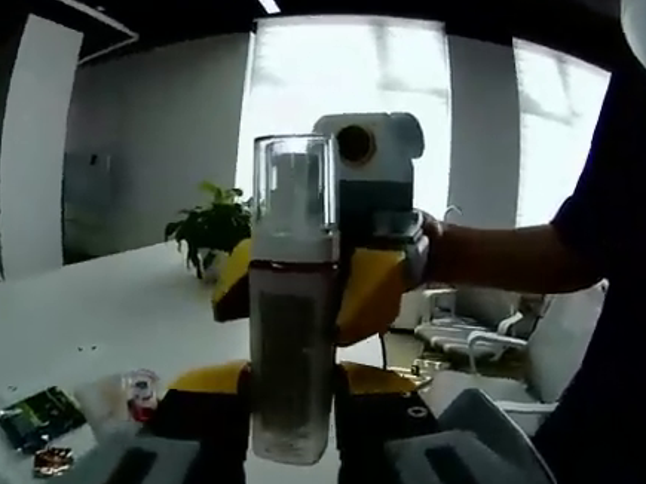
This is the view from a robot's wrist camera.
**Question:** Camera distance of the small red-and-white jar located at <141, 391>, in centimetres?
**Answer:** 26.6 centimetres

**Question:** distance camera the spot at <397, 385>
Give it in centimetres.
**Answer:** 9.4 centimetres

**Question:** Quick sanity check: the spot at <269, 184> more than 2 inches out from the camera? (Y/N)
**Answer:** Y

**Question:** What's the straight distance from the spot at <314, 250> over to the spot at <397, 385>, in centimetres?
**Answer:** 5.3 centimetres

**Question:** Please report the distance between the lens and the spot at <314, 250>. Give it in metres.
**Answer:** 0.096 metres

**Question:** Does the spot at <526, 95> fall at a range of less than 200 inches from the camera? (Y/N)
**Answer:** Y

